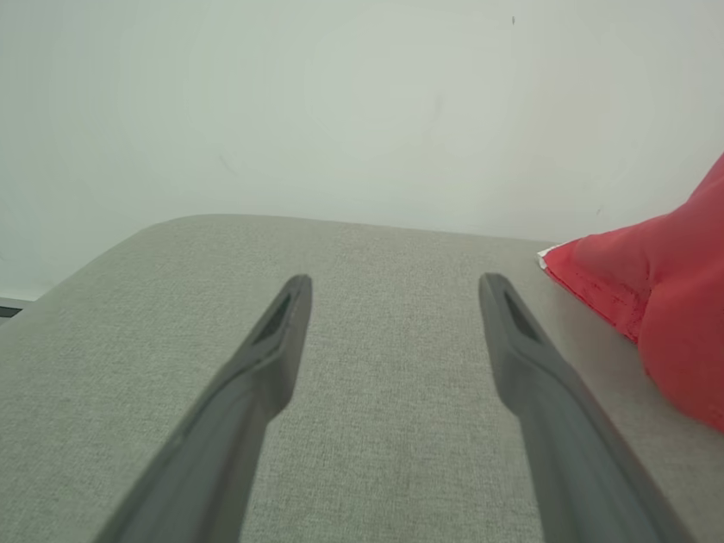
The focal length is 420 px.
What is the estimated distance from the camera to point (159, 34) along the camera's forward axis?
1.905 feet

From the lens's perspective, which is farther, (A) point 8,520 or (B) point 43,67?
(B) point 43,67

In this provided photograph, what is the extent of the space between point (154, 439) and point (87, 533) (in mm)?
51

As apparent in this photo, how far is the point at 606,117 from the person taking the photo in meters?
0.57

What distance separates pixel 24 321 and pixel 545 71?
0.64 meters

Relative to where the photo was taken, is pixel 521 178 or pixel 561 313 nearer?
pixel 561 313

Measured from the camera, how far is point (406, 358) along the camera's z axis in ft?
0.94

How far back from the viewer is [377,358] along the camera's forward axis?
0.28 m

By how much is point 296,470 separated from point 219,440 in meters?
0.17

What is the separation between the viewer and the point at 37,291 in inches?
30.78

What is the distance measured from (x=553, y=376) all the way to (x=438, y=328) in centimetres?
23.8

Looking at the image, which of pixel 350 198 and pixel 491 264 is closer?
pixel 491 264

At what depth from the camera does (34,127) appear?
2.138 ft

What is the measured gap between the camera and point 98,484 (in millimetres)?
213

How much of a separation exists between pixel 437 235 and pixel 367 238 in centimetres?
8.5

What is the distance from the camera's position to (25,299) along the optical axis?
2.587ft

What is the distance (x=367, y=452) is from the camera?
22.8 centimetres

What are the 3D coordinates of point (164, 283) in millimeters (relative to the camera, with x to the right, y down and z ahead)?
(-172, 10, 373)

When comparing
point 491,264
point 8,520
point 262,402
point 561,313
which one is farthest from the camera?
point 491,264

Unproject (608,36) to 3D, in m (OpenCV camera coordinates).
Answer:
(0.325, -0.311, 0.525)

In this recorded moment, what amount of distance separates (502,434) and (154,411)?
202mm

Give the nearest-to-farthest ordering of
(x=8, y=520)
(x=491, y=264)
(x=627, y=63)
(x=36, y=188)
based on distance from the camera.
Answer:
(x=8, y=520) < (x=491, y=264) < (x=627, y=63) < (x=36, y=188)

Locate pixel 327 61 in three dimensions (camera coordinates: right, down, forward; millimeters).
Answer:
(-48, -287, 575)
